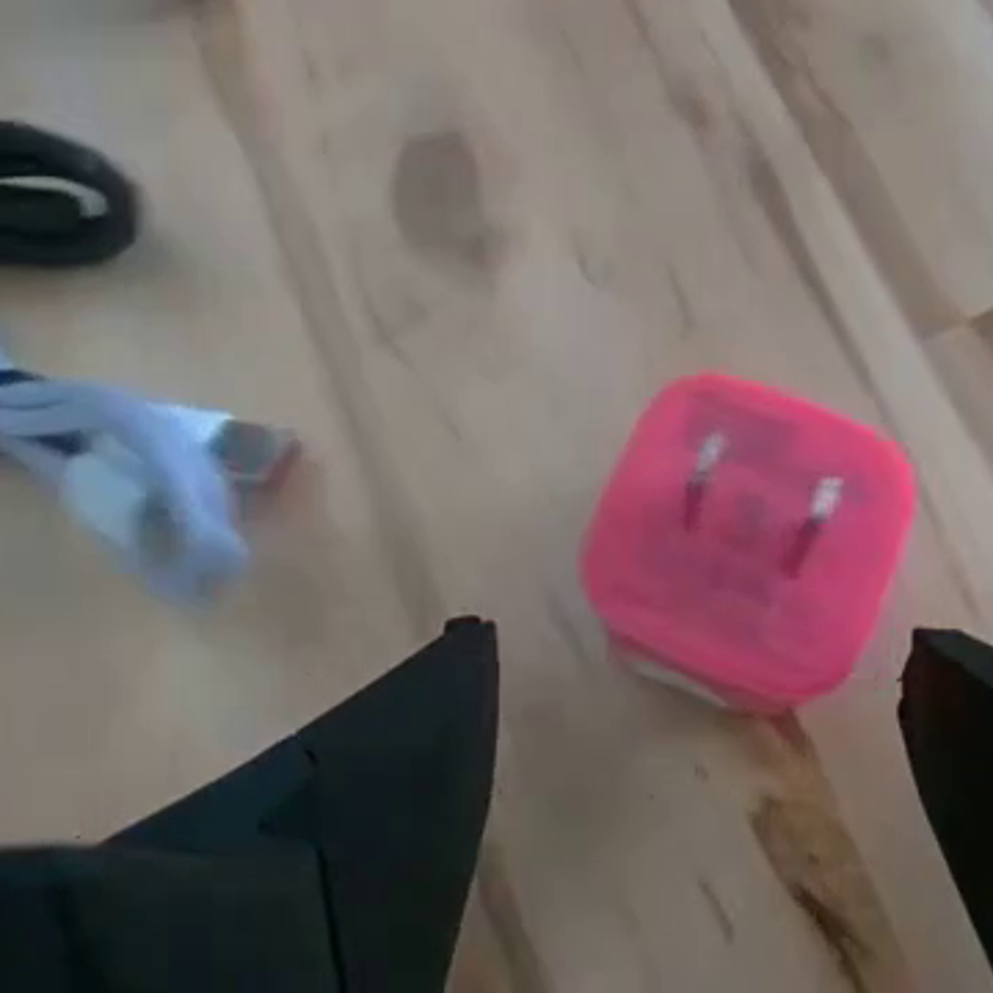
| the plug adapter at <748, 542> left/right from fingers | Right: 5 mm. |
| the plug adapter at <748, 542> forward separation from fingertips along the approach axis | 10 mm. |
